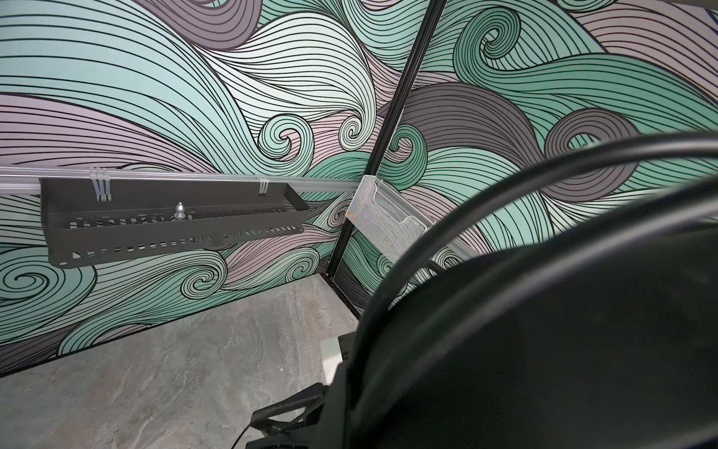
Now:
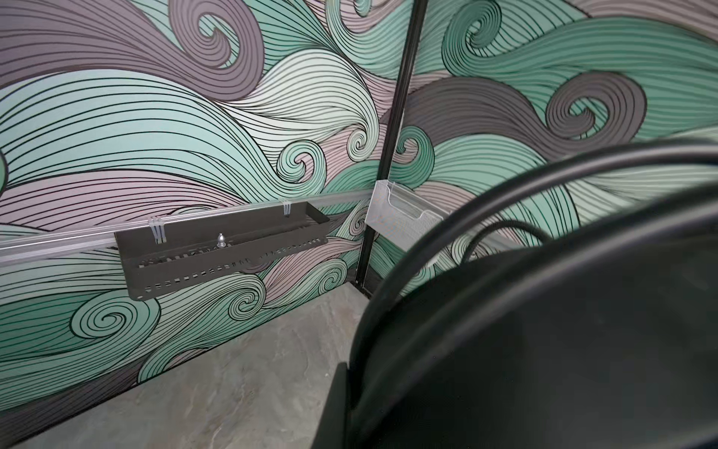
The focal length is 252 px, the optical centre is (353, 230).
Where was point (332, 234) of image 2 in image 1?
[309, 221]
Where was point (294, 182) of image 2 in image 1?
[276, 159]
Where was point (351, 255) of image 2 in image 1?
[325, 247]
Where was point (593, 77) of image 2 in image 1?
[597, 114]
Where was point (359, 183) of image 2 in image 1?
[346, 174]
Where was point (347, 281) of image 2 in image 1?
[317, 272]
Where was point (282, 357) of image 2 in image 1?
[236, 345]
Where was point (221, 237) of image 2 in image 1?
[180, 206]
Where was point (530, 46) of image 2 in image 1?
[542, 69]
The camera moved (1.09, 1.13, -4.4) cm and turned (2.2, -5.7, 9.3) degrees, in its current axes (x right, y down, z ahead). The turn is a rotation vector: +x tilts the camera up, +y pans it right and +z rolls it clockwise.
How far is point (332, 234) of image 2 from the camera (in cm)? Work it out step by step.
Match in image 1: (309, 221)
Lens distortion: small
With the camera's turn undone = (309, 221) rotated by (-2.2, 5.7, -9.3) degrees = (334, 236)
Shift in x = 334 - 332 = 2 px, too small to triangulate
Estimated depth: about 89.6 cm
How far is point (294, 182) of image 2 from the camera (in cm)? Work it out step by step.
Match in image 1: (276, 159)
Lens distortion: small
With the camera's turn undone = (276, 159) rotated by (-2.2, 5.7, -9.3) degrees = (294, 182)
Shift in x = 294 - 294 = 0 px, too small to triangulate
Estimated depth: about 69.9 cm
